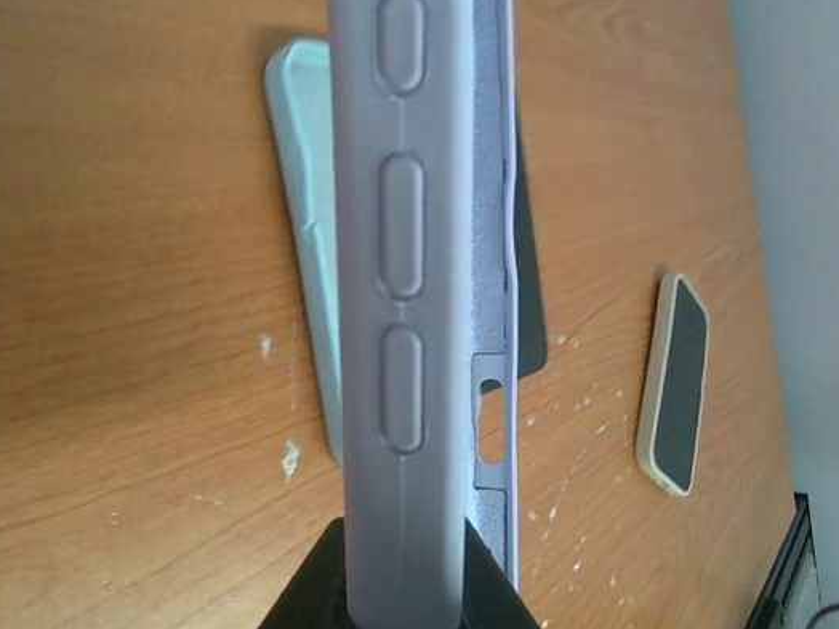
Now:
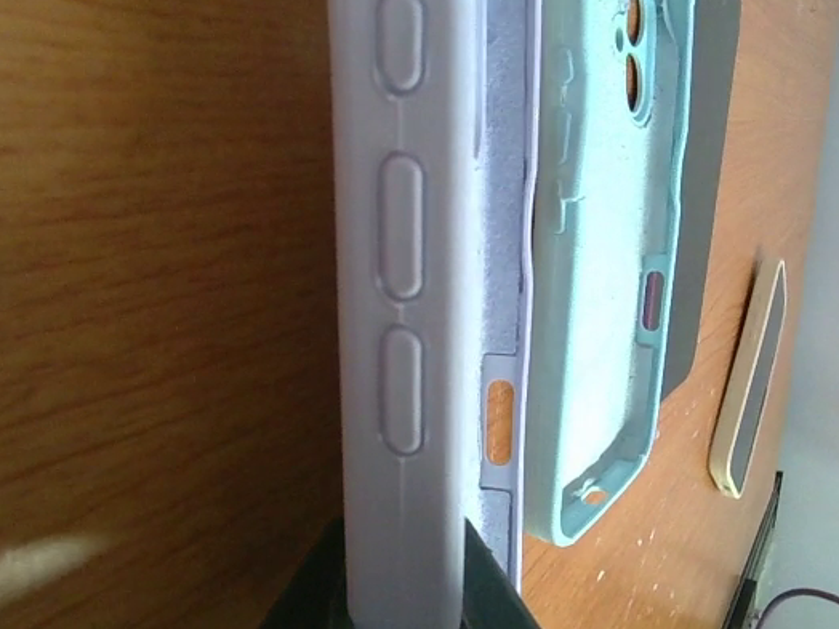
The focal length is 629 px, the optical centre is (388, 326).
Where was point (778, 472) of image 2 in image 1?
[799, 494]
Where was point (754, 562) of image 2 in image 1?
[780, 583]
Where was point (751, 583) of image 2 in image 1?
[772, 602]
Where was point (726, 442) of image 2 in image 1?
[647, 437]
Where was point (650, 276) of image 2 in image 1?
hidden
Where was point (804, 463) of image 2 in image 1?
[823, 478]
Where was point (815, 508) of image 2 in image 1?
out of view
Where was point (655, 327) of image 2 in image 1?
hidden
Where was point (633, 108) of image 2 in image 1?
hidden
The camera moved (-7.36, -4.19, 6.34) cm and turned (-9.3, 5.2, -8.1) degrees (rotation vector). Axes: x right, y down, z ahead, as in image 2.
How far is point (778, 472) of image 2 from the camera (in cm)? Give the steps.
In image 1: (799, 494)
Lens distortion: small
Corrected for the turn = (799, 494) rotated by (9.3, -5.2, 8.1) degrees = (692, 430)
Disparity in x = 692 - 778 = -86 px
Pixels from centre = 692 - 388 = 304 px
Depth = (focal length * move right - pixels from centre * move ahead) / disparity = (629 * (-7.36) - 304 * 6.34) / (-86) = (-4629.44 - 1927.36) / (-86) = -6556.8 / (-86) = 76.2 cm
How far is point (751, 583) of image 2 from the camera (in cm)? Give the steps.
In image 1: (772, 602)
Lens distortion: small
Corrected for the turn = (772, 602) rotated by (9.3, -5.2, 8.1) degrees = (647, 520)
Disparity in x = 647 - 751 = -104 px
Pixels from centre = 647 - 388 = 259 px
Depth = (focal length * move right - pixels from centre * move ahead) / disparity = (629 * (-7.36) - 259 * 6.34) / (-104) = (-4629.44 - 1642.06) / (-104) = -6271.5 / (-104) = 60.3 cm
